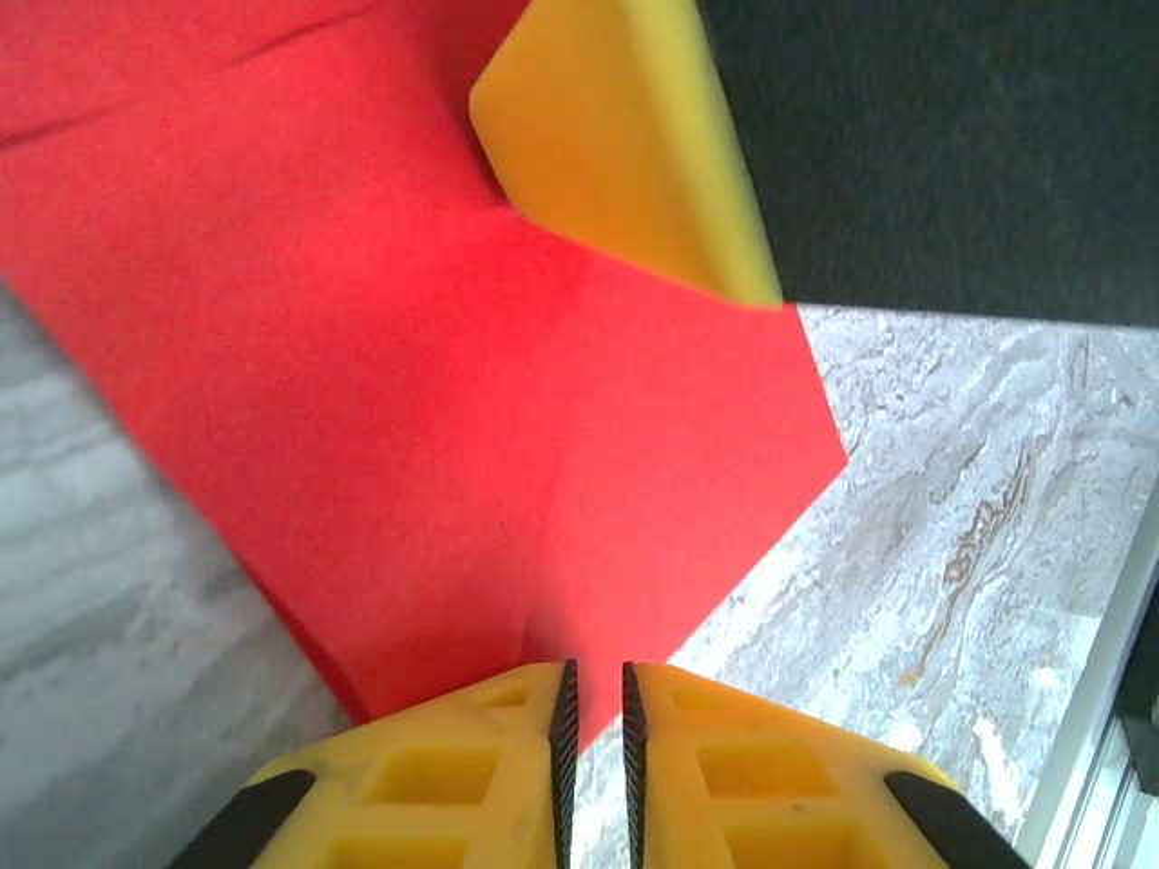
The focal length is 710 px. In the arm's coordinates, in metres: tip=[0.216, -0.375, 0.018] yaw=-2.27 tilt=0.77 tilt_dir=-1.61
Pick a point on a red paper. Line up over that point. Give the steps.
Red paper: at (480, 448)
Spot straight below the gripper: (571, 689)
Gap right in the picture ≈ -0.014 m
Gap up in the picture ≈ 0.034 m
Picture right, in the arm's axes = (cos(yaw), sin(yaw)) = (cos(-2.27), sin(-2.27)) = (-0.644, -0.765)
Picture up, in the arm's axes = (-sin(yaw), cos(yaw)) = (0.765, -0.644)
Move = gap right × picture right + gap up × picture up = -0.014 × (-0.644, -0.765) + 0.034 × (0.765, -0.644) = (0.035, -0.011) m
New position = tip + move = (0.216, -0.375) + (0.035, -0.011) = (0.251, -0.386) m
Length of the move = √(0.035² + (-0.011)²) = 0.037 m
Lined up to begin with (within 0.02 m)? 0.037 ≥ 0.02, so no
